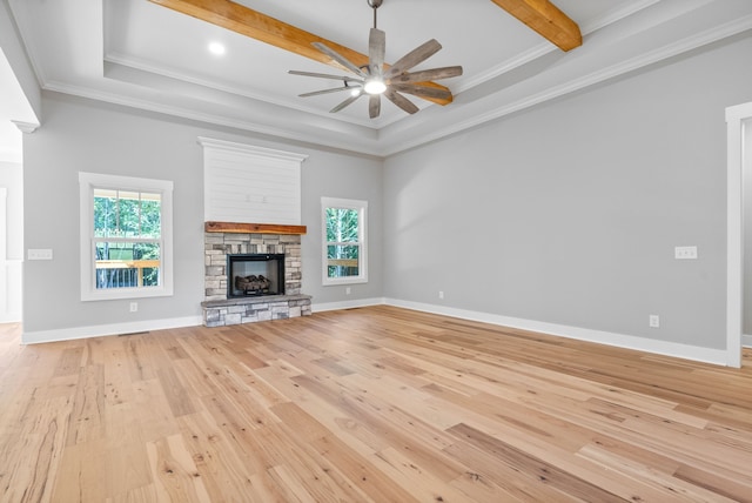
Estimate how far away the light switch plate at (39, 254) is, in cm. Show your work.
Edges: (26, 254), (52, 254)
True span: about 31.2 cm
Span in pixels = 52 - 26 = 26 px
Focal length: about 360 px
Depth = focal length * true span / span in pixels = 360 * 31.2 / 26 = 432.0 cm
